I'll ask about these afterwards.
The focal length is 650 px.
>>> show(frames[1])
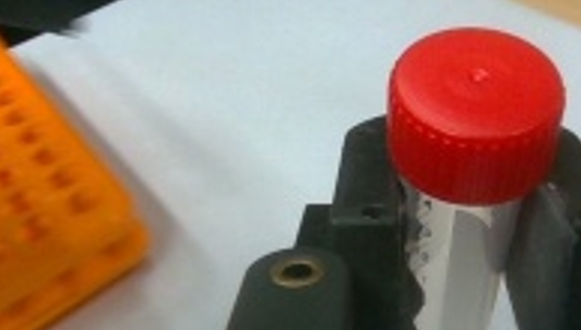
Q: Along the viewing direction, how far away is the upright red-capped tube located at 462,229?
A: 80 millimeters
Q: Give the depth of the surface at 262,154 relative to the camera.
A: 387 millimeters
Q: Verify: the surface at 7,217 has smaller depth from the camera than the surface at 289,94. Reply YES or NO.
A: YES
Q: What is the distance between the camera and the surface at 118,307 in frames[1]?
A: 330 millimeters
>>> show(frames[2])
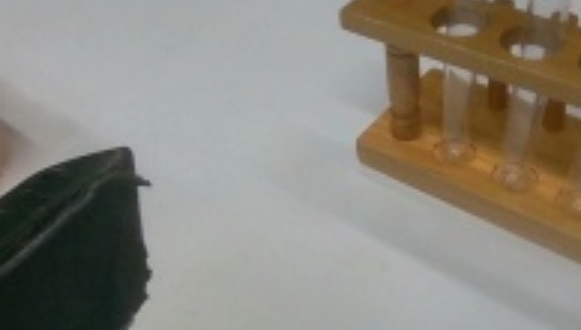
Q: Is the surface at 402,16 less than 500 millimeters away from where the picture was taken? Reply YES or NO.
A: YES
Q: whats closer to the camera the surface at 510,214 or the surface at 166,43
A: The surface at 510,214
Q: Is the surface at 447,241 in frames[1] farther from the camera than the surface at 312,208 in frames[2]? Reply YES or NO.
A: NO
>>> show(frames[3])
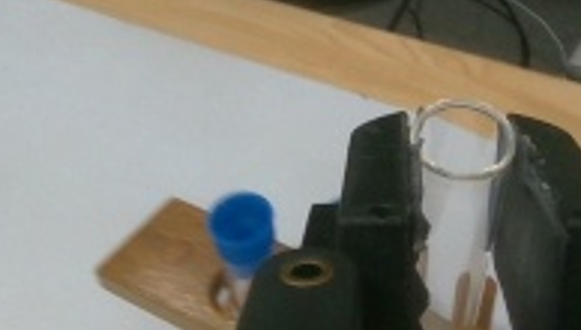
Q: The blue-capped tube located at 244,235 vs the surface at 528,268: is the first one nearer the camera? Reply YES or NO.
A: NO
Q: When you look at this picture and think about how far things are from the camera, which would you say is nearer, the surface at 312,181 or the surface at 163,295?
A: The surface at 163,295
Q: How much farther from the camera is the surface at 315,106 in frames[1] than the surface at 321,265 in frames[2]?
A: 135 millimeters
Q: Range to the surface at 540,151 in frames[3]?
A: 77 millimeters
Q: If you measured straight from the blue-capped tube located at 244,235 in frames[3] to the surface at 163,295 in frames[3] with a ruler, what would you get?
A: 47 millimeters
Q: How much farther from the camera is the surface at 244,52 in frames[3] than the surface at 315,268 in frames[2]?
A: 201 millimeters
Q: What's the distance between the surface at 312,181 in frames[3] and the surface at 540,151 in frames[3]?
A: 268 millimeters
